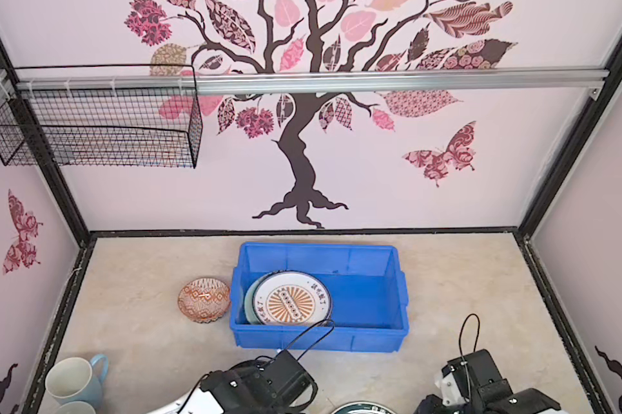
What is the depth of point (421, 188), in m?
1.189
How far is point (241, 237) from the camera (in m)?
1.237
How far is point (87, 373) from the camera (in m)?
0.867
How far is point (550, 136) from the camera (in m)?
1.091
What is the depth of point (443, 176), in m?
1.170
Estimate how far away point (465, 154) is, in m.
1.125
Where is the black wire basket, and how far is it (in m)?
(39, 127), 0.993 m
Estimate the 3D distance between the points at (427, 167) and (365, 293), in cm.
35.3
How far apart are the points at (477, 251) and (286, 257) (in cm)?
51.0
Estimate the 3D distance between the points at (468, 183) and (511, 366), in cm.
46.5
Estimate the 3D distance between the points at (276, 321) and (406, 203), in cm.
48.8
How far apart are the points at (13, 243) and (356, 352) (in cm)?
75.4
